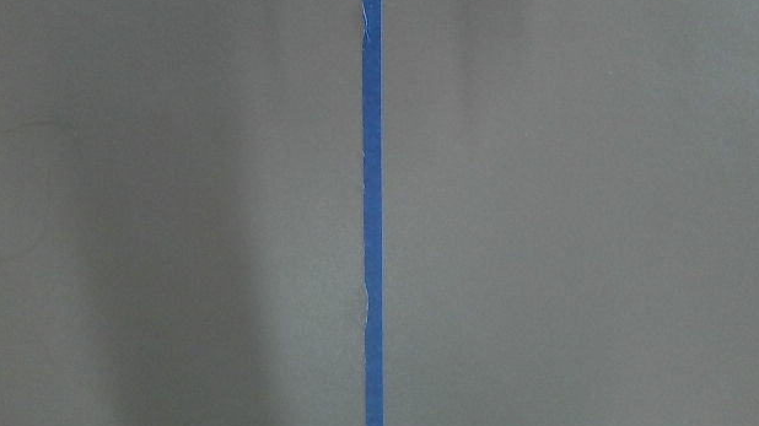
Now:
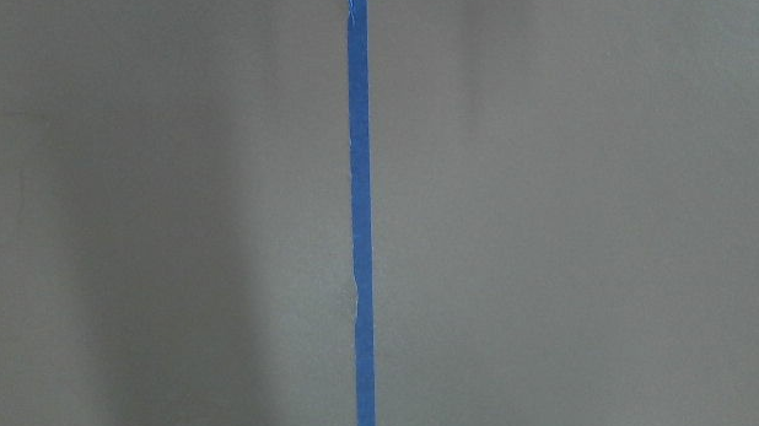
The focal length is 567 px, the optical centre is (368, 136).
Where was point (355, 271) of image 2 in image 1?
[366, 279]
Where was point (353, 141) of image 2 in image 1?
[365, 154]
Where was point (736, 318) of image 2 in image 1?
[732, 329]
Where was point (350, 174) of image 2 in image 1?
[362, 185]
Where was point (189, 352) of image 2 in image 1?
[204, 355]
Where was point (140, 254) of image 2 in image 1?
[160, 260]
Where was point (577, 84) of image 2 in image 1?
[580, 101]
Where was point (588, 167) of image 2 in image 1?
[590, 181]
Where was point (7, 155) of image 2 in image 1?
[35, 162]
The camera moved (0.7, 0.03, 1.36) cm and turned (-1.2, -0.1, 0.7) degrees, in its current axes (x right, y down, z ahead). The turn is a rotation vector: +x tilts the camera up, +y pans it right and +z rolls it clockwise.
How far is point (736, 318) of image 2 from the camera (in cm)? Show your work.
Same point in image 1: (732, 329)
Lens distortion: small
Corrected for the turn = (732, 329) rotated by (1.2, 0.1, -0.7) degrees = (733, 312)
Parallax in y = 312 - 318 = -6 px, too small to triangulate
Depth ≈ 31.8 cm
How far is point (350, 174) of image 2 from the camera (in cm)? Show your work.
Same point in image 1: (362, 185)
Lens distortion: small
Corrected for the turn = (362, 185) rotated by (1.2, 0.1, -0.7) degrees = (364, 173)
Parallax in x = 364 - 350 = 14 px
Pixels from centre = 364 - 368 = -4 px
Depth = (focal length × move right - pixels from centre × move ahead) / parallax = (567 × 0.7 - (-4) × 1.36) / 14 = (396.9 - (-5.44)) / 14 = 402.34 / 14 = 28.7 cm
